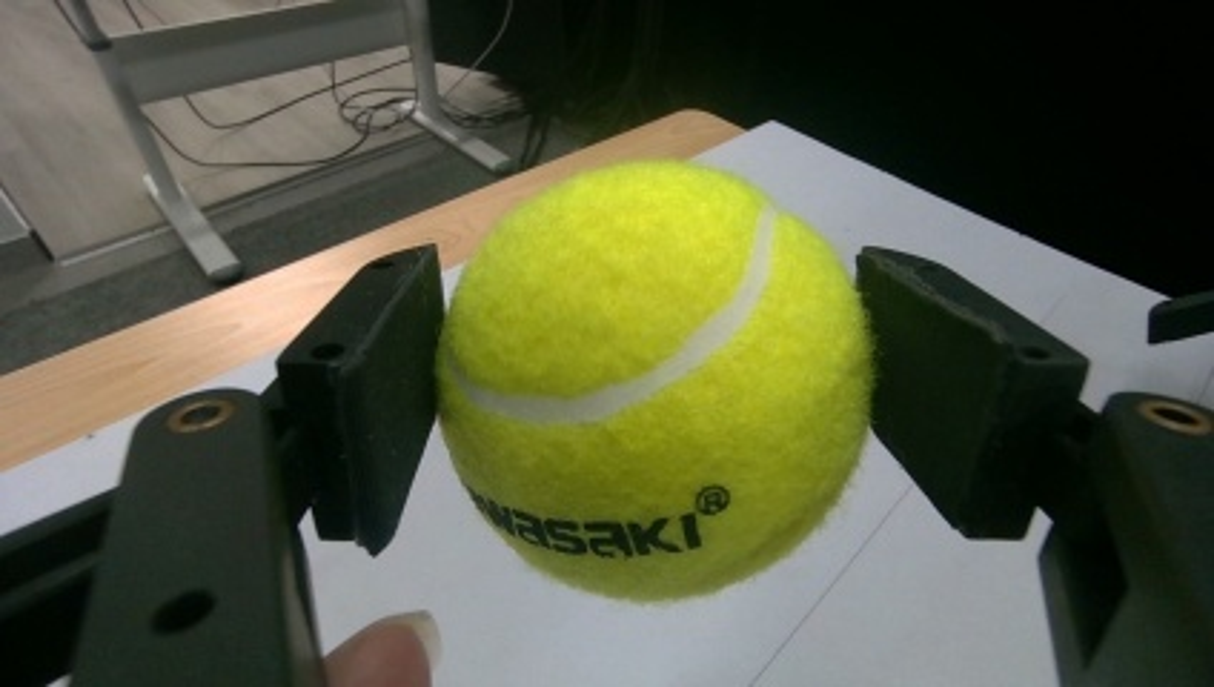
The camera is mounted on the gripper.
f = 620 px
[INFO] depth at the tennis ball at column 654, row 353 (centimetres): 6
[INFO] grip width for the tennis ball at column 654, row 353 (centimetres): 6
